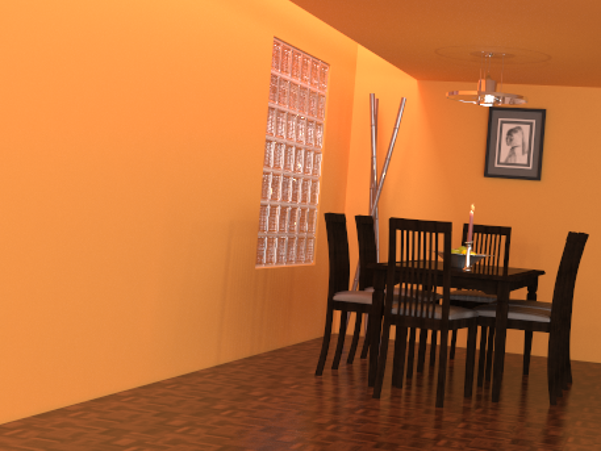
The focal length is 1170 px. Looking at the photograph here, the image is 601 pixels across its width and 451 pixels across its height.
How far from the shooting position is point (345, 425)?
14.5 feet

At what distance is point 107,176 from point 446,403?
1824mm

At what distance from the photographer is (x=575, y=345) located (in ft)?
24.1

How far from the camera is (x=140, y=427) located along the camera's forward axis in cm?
406

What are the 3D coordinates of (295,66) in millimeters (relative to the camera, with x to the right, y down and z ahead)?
(-30, -906, 6622)

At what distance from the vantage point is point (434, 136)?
25.0 feet

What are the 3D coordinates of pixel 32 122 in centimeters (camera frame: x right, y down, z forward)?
(-91, -35, 396)

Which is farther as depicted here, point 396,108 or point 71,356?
point 396,108

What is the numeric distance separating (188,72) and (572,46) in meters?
1.95

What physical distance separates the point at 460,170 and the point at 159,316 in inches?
121

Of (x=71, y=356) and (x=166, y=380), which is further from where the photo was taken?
(x=166, y=380)

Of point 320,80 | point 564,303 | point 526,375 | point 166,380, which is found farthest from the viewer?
point 320,80

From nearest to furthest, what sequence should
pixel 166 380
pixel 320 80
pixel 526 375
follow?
1. pixel 166 380
2. pixel 526 375
3. pixel 320 80

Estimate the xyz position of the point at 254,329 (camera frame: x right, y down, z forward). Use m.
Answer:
(-0.25, 0.56, 6.28)

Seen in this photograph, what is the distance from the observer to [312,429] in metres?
4.29

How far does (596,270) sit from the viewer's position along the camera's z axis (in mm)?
7300

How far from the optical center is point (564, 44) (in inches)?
225

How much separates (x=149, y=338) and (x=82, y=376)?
0.59 m

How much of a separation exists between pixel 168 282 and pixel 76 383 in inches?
33.7

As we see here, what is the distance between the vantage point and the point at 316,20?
22.6ft

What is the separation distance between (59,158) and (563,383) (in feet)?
9.83

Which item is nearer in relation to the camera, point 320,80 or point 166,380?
point 166,380

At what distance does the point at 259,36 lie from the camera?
5.99 m
